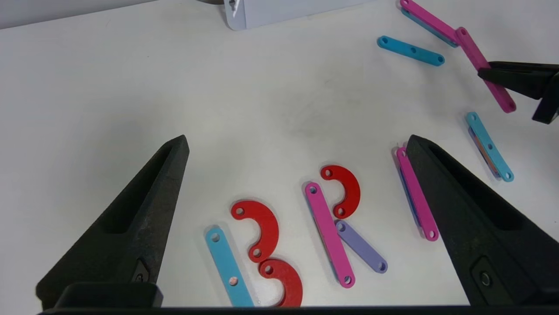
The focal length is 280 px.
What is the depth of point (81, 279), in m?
0.063
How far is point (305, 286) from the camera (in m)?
0.327
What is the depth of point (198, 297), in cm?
29.8
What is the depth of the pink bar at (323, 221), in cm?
32.8
